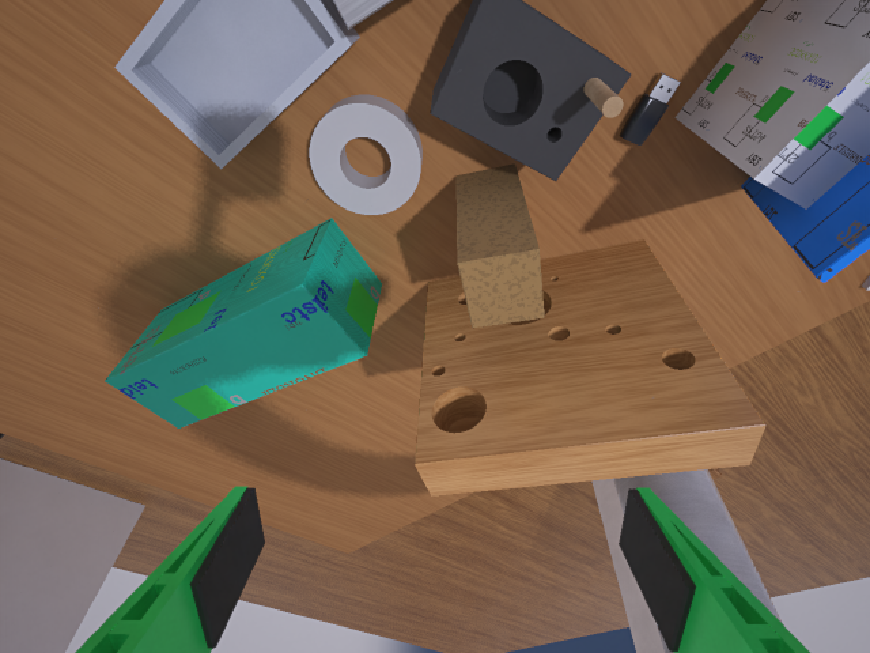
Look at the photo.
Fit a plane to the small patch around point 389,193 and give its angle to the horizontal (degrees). 0
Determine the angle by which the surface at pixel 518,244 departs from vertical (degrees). 0
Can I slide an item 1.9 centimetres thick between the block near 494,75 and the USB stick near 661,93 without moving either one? Yes.
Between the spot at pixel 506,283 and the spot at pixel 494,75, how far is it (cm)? 11.0
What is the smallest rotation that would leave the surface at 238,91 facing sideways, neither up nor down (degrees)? 90
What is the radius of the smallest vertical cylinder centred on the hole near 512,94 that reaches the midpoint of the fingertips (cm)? 6.0
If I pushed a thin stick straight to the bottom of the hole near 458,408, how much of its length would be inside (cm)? 3.0
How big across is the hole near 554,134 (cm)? 0.8
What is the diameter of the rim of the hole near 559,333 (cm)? 1.3
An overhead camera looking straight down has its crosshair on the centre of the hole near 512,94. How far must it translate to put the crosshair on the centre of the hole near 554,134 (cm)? 3.0
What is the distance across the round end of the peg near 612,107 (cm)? 0.8
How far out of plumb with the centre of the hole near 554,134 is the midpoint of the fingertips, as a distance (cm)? 6.4
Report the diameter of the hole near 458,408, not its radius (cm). 3.2
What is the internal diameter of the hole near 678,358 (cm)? 1.6
